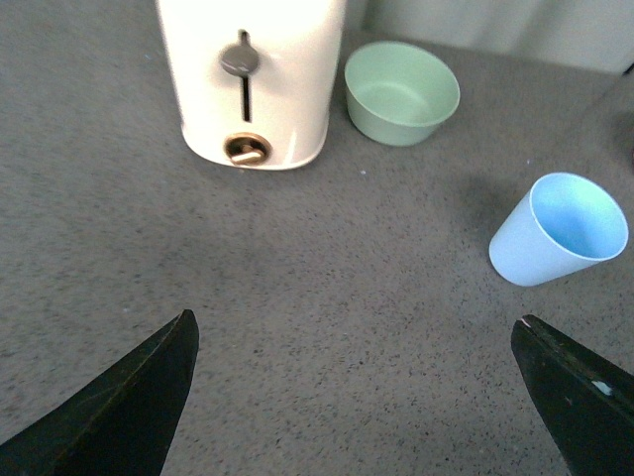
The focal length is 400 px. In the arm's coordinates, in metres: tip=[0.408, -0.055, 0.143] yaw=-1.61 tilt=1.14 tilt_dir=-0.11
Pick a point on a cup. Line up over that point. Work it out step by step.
Cup: pixel (567, 227)
Spot straight below the gripper: (275, 446)
Gap right in the image ~ 0.235 m
Gap up in the image ~ 0.168 m
Image right, in the arm's axes = (cos(yaw), sin(yaw)) = (cos(-1.61), sin(-1.61)) = (-0.039, -0.999)
Image up, in the arm's axes = (-sin(yaw), cos(yaw)) = (0.999, -0.039)
Move = gap right * image right + gap up * image up = 0.235 * (-0.039, -0.999) + 0.168 * (0.999, -0.039) = (0.159, -0.241) m
Goal = tip + move = (0.408, -0.055) + (0.159, -0.241) = (0.567, -0.296) m
Distance to move = sqrt(0.159**2 + (-0.241)**2) = 0.289 m
Lined up before the move (within 0.02 m)? 0.289 >= 0.02, so no
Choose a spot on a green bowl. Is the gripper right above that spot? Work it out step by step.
Green bowl: pixel (401, 91)
Spot straight below the gripper: (275, 446)
Gap right in the image ~ 0.115 m
Gap up in the image ~ 0.363 m
Image right, in the arm's axes = (cos(yaw), sin(yaw)) = (cos(-1.61), sin(-1.61)) = (-0.039, -0.999)
Image up, in the arm's axes = (-sin(yaw), cos(yaw)) = (0.999, -0.039)
Move = gap right * image right + gap up * image up = 0.115 * (-0.039, -0.999) + 0.363 * (0.999, -0.039) = (0.358, -0.129) m
Goal = tip + move = (0.408, -0.055) + (0.358, -0.129) = (0.766, -0.184) m
Distance to move = sqrt(0.358**2 + (-0.129)**2) = 0.381 m
Lined up (within 0.02 m)? 0.381 >= 0.02, so no
